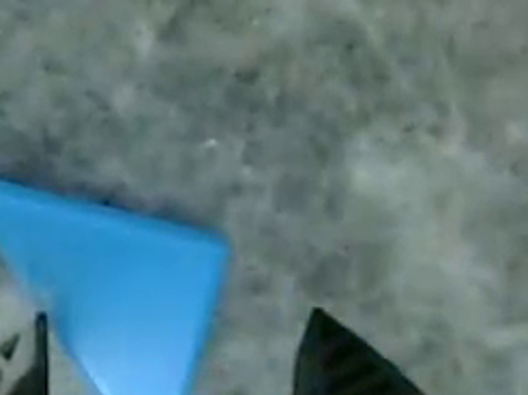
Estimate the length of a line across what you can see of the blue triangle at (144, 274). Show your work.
Actual span: about 2.3 cm
Endpoints: (59, 332), (210, 231)
Span in the image = sqrt((210 - 59)^2 + (332 - 231)^2) = 182 px
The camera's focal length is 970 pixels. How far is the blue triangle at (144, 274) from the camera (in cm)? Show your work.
Depth = focal length * actual span / span in the image = 970 * 2.3 / 182 = 12.3 cm
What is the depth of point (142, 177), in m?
0.12
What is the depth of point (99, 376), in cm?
12.4
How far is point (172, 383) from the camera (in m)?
0.12
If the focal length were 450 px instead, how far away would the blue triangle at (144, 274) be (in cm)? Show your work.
Depth = focal length * actual span / span in the image = 450 * 2.3 / 182 = 5.7 cm
